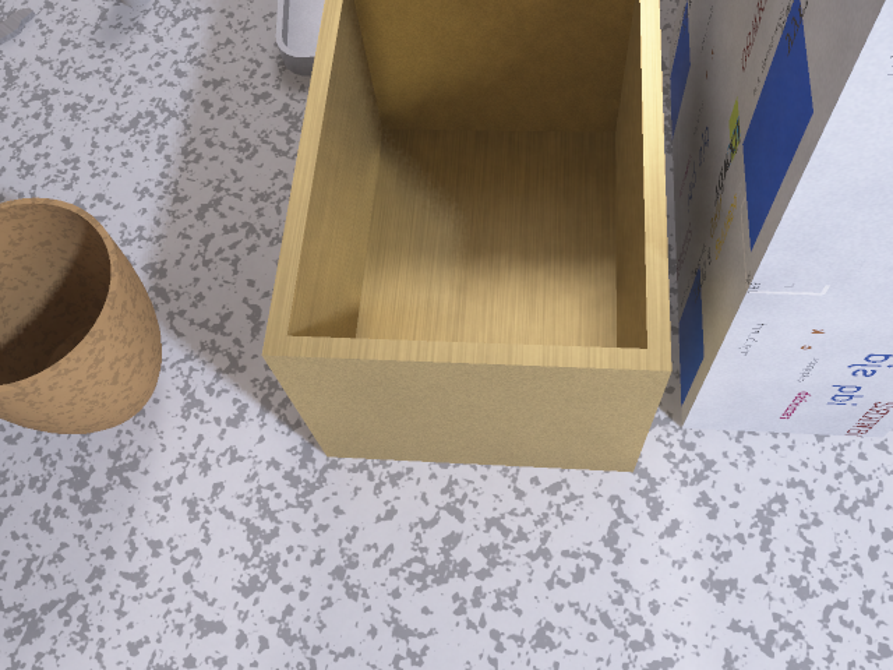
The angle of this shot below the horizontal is 64°.
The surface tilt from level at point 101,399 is 84°.
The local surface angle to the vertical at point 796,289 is 0°.
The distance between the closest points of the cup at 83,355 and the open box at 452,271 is 4.9 cm.
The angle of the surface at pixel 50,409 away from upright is 3°.
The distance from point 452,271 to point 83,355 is 11.9 cm.
